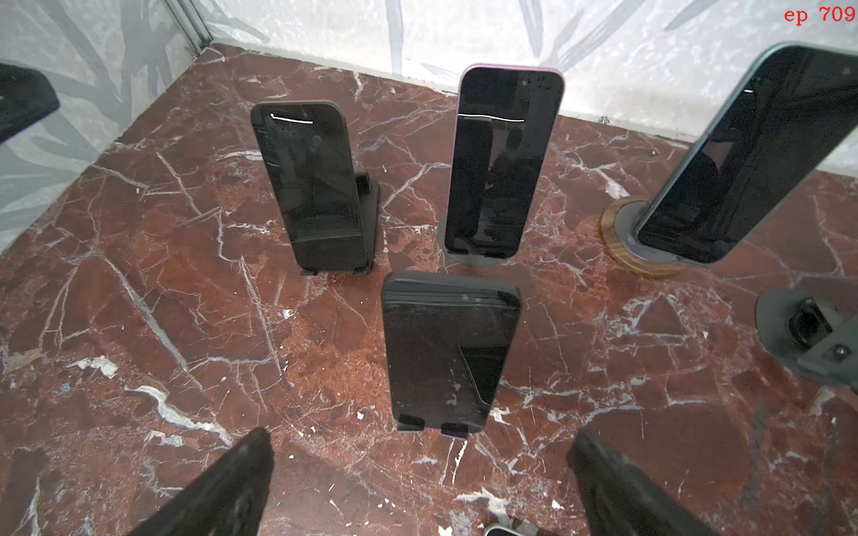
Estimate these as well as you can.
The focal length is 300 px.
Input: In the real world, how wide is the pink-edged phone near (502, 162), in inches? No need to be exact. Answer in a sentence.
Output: To fit around the pink-edged phone near (502, 162), the fingers should spread 3 inches.
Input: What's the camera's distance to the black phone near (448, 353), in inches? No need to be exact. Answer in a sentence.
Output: Seen from the camera, the black phone near (448, 353) lies at a depth of 7 inches.
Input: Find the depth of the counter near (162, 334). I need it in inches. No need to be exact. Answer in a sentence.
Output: Looking through the camera, the counter near (162, 334) is about 12 inches away.
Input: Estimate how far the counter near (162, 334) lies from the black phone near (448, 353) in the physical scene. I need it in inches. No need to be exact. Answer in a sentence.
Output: The actual distance between the black phone near (448, 353) and the counter near (162, 334) is close to 12 inches.
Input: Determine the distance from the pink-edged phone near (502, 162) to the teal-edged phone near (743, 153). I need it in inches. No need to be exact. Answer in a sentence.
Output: As the crow flies, the pink-edged phone near (502, 162) to the teal-edged phone near (743, 153) is 7 inches.
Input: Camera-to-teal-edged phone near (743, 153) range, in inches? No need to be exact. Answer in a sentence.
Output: The teal-edged phone near (743, 153) is at a depth of 8 inches.
